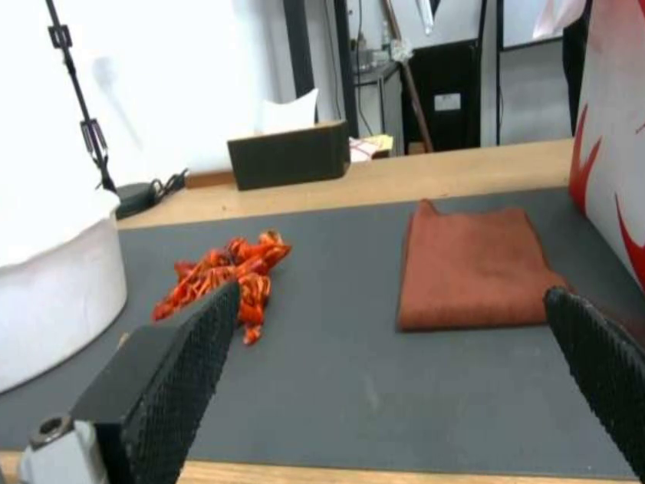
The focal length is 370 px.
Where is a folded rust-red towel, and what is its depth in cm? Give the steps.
Location: (471, 266)
Edges: (402, 264), (564, 278)
Span in pixels = √((564 - 402)² + (278 - 264)²) = 163 px
Real span ≈ 14.8 cm
Distance = focal length × real span / span in pixels = 370 × 14.8 / 163 = 33.6 cm
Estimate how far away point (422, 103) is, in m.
2.685
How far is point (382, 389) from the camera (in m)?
0.283
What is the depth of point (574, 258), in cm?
38.4
